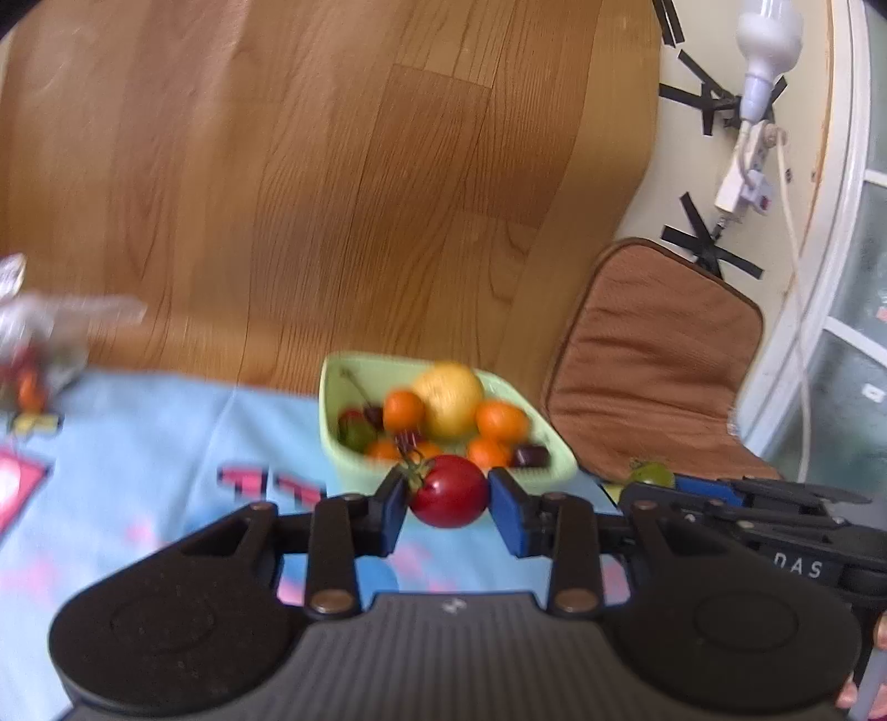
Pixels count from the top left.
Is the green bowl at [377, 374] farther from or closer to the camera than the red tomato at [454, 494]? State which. farther
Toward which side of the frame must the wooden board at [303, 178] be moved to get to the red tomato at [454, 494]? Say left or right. right
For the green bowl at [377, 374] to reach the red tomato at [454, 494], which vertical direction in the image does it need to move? down
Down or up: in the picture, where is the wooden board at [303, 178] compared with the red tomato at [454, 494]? up
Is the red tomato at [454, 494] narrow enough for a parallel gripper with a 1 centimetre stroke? Nope
